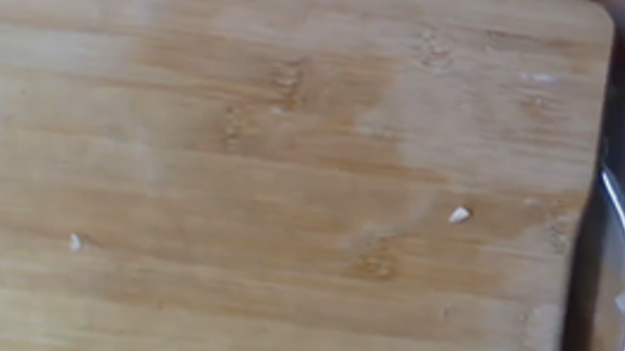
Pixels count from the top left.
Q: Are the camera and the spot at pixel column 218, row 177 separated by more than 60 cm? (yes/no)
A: no
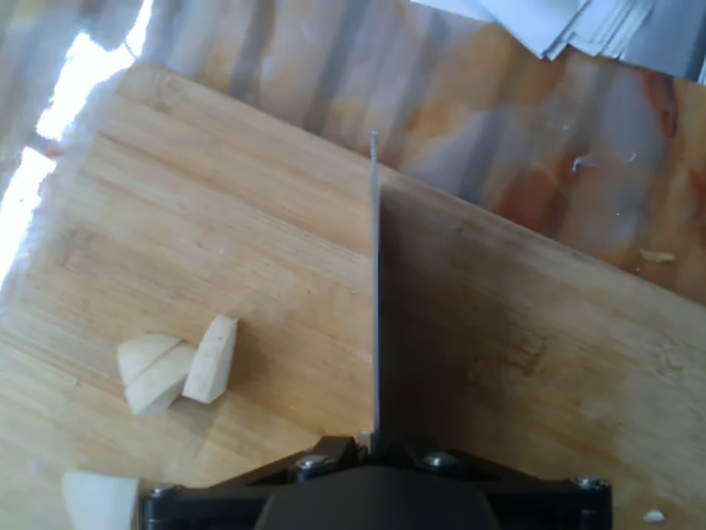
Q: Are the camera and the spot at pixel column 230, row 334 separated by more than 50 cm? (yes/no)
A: no
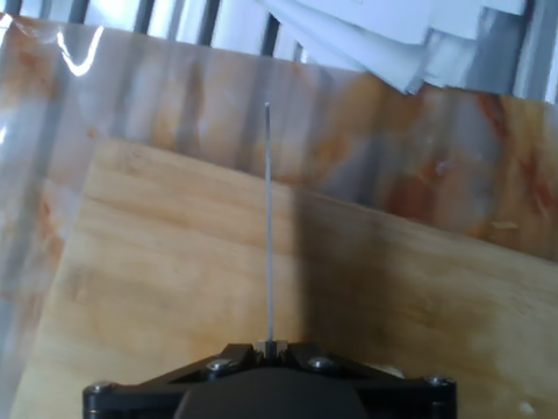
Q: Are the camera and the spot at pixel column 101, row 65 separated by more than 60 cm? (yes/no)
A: no
